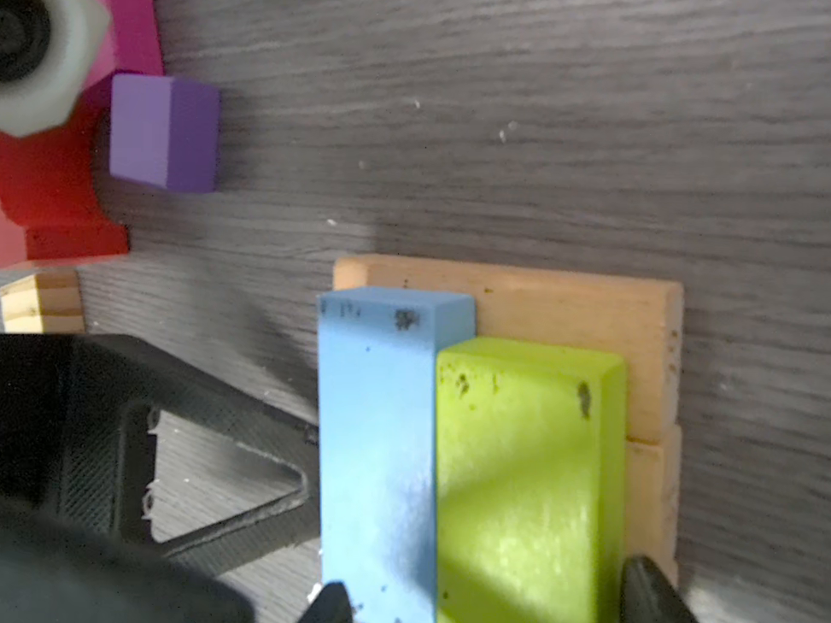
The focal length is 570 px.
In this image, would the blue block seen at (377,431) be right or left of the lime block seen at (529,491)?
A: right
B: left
B
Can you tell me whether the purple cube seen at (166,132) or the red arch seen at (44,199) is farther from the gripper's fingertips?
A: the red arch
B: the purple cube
A
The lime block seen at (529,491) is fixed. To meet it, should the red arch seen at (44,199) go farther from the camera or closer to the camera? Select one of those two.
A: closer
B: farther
A
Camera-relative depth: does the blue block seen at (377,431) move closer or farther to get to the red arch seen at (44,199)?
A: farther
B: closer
A
